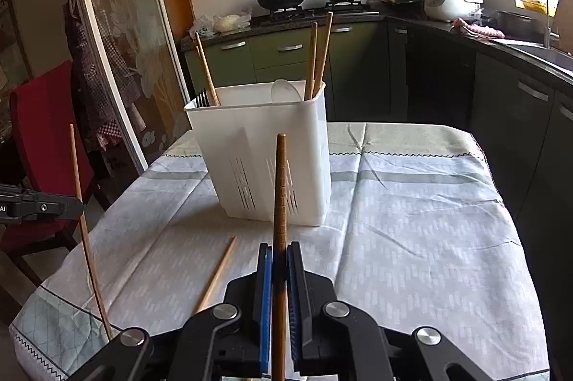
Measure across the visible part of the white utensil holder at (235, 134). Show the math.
True size ≈ 16.5 cm
Edge pixels: (253, 84), (262, 220)
Size in pixels = sqrt((262 - 253)^2 + (220 - 84)^2) = 136 px
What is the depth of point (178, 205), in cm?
43.2
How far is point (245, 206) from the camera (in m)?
0.36
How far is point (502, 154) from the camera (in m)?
0.81
